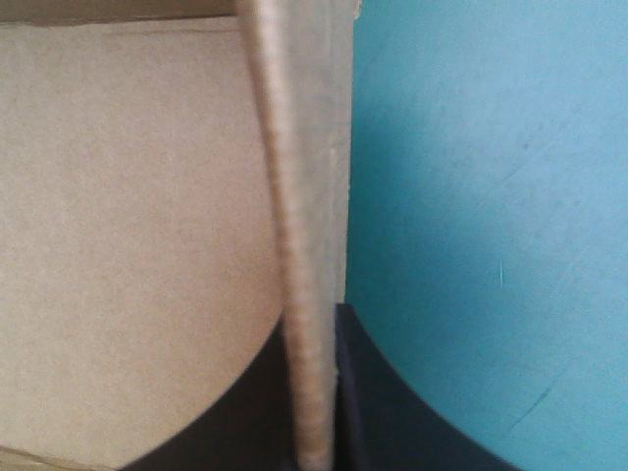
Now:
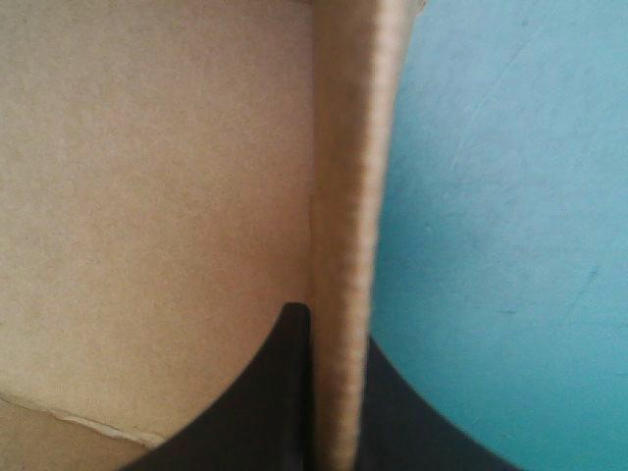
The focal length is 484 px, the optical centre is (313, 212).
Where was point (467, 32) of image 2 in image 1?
[456, 150]
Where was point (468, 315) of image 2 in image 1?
hidden
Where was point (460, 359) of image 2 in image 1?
hidden
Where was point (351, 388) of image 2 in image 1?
on the gripper
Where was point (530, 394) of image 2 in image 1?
out of view
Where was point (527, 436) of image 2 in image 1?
out of view
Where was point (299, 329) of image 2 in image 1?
on the gripper
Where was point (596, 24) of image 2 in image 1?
[573, 164]
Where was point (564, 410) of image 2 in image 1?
out of view
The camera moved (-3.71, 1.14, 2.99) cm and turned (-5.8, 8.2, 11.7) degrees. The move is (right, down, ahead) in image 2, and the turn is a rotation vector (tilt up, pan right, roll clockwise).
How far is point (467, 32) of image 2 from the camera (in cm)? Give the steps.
Same point in image 1: (456, 150)
Lens distortion: small
Corrected for the turn = (456, 150) rotated by (5.8, -8.2, -11.7) degrees = (366, 81)
Parallax in x = 366 - 467 = -101 px
Pixels from centre = 366 - 313 = 53 px
Depth = (focal length * move right - pixels from centre * move ahead) / parallax = (484 * (-3.71) - 53 * 2.99) / (-101) = (-1795.64 - 158.47) / (-101) = -1954.11 / (-101) = 19.3 cm
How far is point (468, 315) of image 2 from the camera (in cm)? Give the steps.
Same point in image 1: hidden, so can't triangulate
Depth by eye: about 20.7 cm
